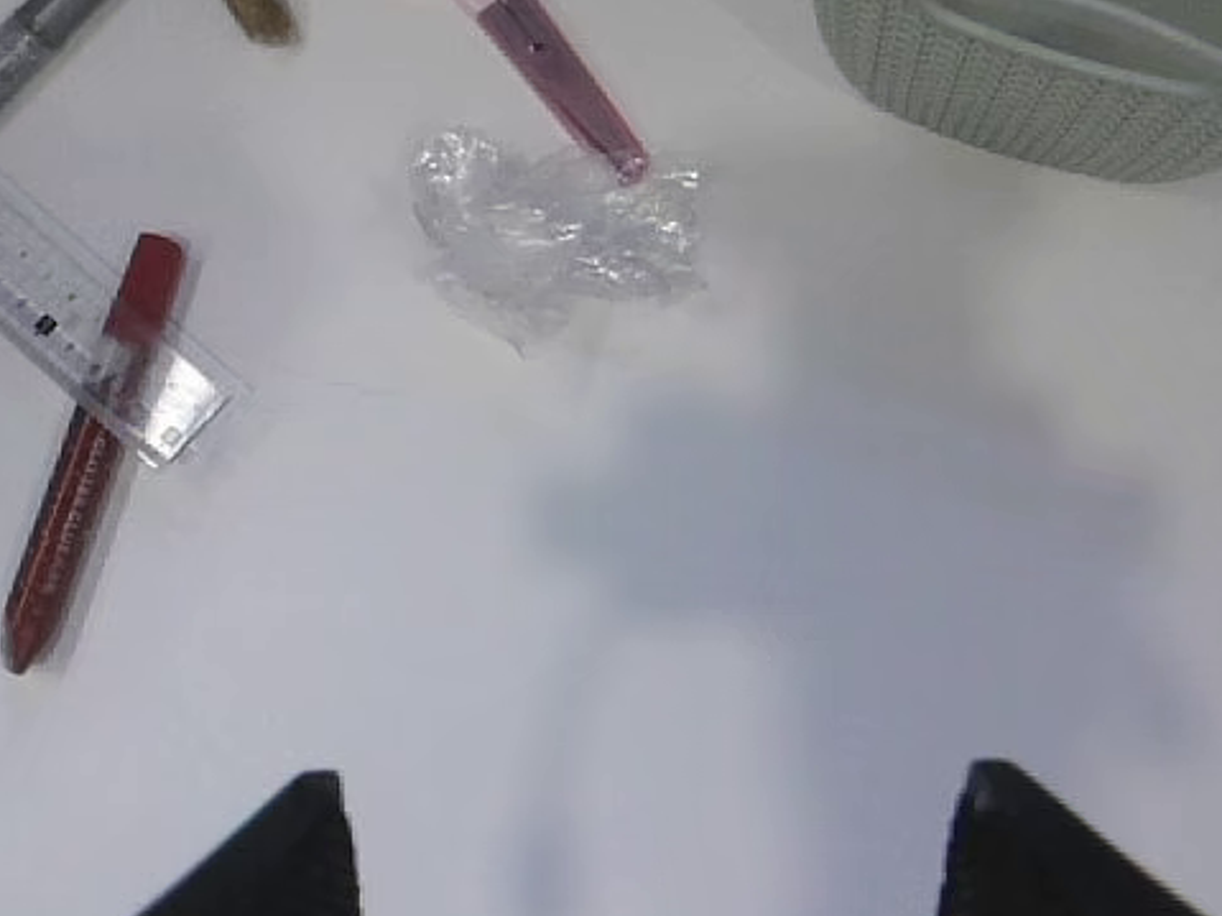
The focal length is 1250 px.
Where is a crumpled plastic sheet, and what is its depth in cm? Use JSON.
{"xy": [552, 218], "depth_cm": 37.4}
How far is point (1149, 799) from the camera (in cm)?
34.5
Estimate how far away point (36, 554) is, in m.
0.351
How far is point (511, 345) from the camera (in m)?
0.370
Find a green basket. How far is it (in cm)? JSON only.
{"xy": [1111, 80], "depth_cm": 29.7}
